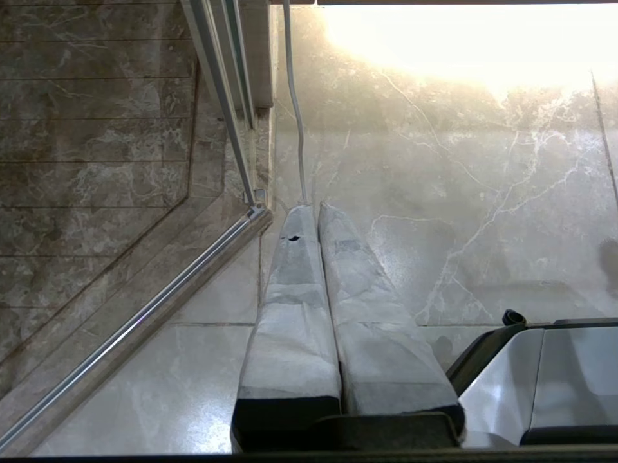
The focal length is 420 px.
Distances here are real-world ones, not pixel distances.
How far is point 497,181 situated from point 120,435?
0.67m

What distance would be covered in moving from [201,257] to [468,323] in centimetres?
40.2

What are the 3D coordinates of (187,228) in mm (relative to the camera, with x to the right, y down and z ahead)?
(-184, -4, 598)

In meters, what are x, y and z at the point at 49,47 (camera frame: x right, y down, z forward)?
(-0.450, -0.320, 0.680)

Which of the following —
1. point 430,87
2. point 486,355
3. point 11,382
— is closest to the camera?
point 486,355

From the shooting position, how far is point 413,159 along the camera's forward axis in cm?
68.2

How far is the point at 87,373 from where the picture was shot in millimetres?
531

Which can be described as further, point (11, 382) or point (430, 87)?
point (430, 87)

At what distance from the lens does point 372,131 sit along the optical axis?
69.3 cm

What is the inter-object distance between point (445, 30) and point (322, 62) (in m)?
0.23

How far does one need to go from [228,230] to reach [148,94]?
279mm

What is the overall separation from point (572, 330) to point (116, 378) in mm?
540

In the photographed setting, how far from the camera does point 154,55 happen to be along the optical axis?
27.15 inches

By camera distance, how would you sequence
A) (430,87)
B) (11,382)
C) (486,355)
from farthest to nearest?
(430,87) > (11,382) > (486,355)

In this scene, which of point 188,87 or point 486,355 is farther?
point 188,87

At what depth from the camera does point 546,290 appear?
2.093 ft

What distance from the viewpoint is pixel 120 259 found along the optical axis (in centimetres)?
58.4

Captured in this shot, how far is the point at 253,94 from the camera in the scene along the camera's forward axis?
23.69 inches

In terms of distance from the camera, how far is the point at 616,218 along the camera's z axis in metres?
0.67

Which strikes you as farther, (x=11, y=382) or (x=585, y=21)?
(x=585, y=21)

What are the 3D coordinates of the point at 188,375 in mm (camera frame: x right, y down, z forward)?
(-171, 202, 559)

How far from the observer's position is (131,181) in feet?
2.04

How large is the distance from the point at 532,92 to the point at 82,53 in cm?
77.0
